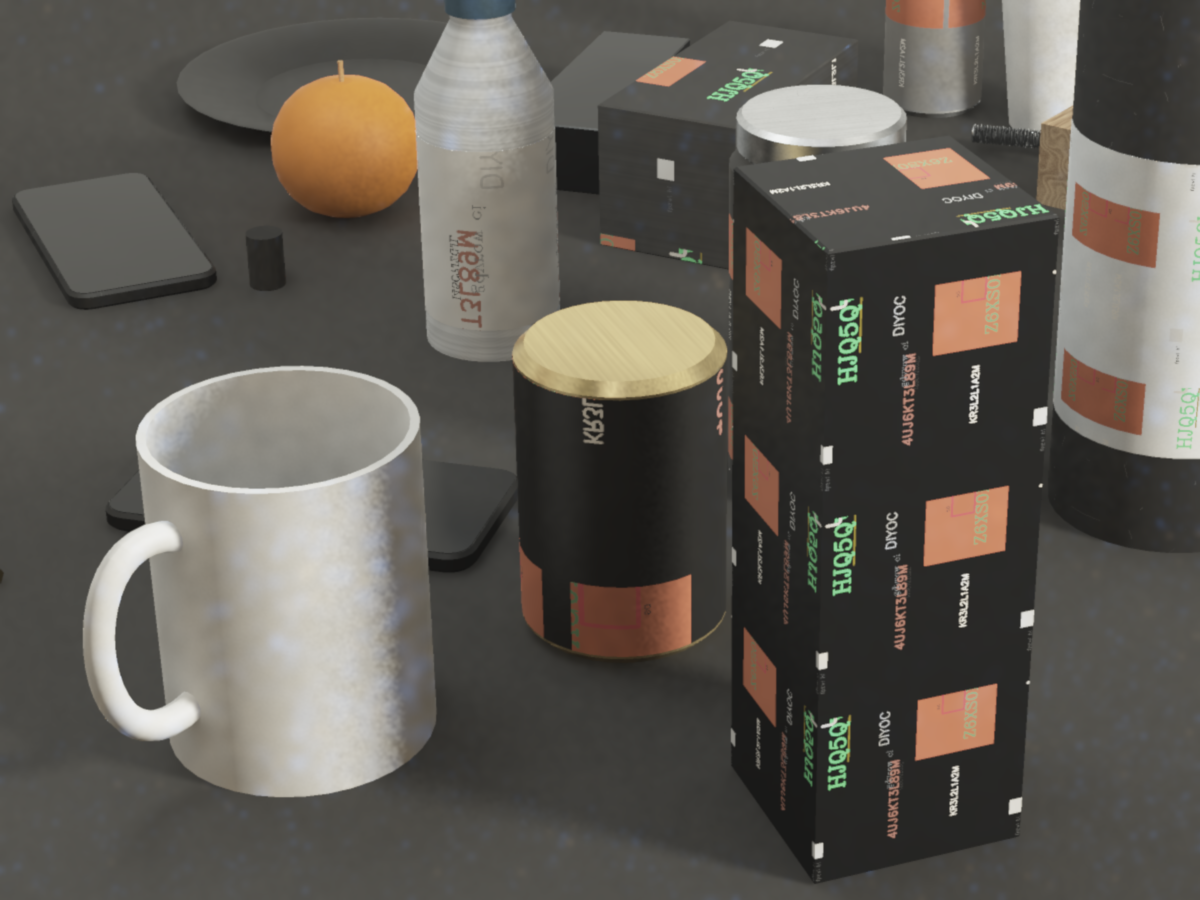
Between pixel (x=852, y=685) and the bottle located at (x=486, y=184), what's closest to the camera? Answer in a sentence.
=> Pixel (x=852, y=685) is nearer.
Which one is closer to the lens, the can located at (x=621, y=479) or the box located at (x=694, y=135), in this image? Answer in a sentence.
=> The closer one is the can.
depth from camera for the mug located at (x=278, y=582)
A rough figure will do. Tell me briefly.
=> 818 mm, roughly.
